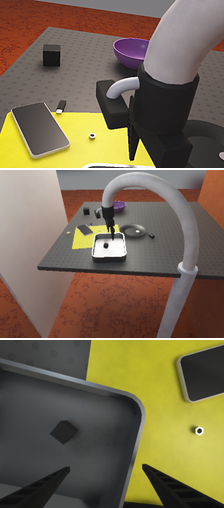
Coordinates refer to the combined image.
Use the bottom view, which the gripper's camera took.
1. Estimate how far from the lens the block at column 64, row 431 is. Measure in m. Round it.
0.15 m, roughly.
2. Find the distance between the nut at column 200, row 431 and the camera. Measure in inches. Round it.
Around 7 in.
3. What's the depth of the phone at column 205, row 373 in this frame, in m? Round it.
The camera is 0.17 m from the phone at column 205, row 373.
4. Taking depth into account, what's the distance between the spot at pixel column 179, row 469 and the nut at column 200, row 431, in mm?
Estimated: 74 mm.
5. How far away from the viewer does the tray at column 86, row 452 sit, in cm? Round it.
Roughly 18 cm.
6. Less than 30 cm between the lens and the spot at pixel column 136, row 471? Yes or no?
Yes
